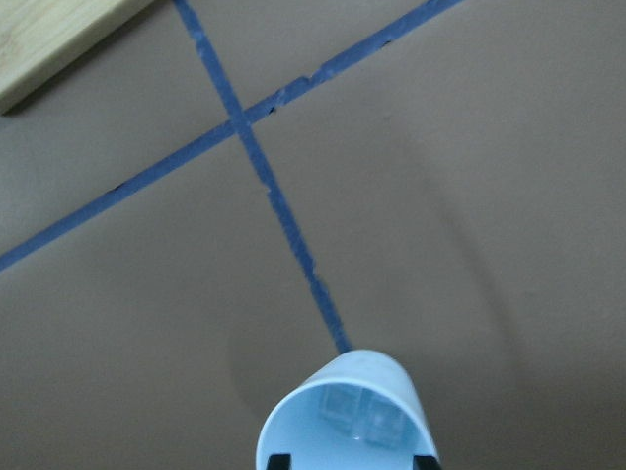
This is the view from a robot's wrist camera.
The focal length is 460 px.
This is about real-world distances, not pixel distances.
- dist point 607,388 to point 560,111: 14.9 centimetres
- distance from camera to point 435,253: 25.8 centimetres
- distance between point 16,373 and point 102,304: 8.9 centimetres
- nearer of point 16,373 and point 560,111: point 560,111
- line length point 404,119 to point 537,279: 11.4 centimetres
- closer: point 102,304 or point 404,119: point 404,119
- point 537,279 range from camera: 24.7 centimetres
